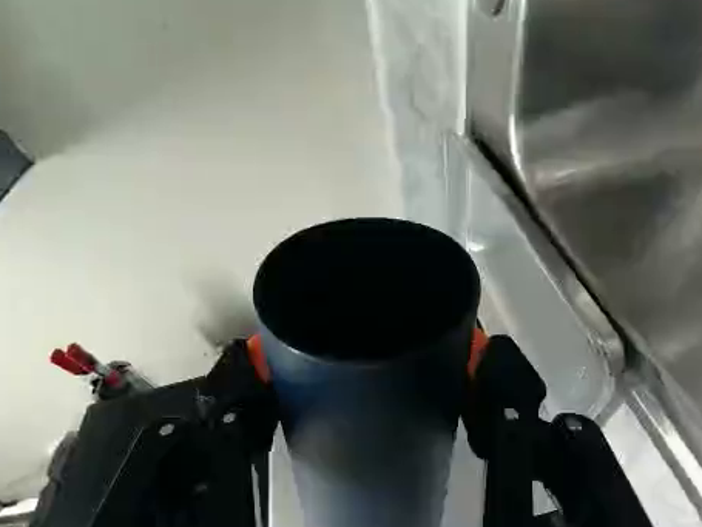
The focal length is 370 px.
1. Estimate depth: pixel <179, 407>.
Close to 0.545 metres.
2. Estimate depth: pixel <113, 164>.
Close to 0.474 metres.
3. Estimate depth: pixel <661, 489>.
Close to 0.238 metres.
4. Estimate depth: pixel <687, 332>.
Close to 0.227 metres.
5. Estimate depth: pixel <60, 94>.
Close to 0.411 metres.
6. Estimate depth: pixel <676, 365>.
Close to 0.216 metres.
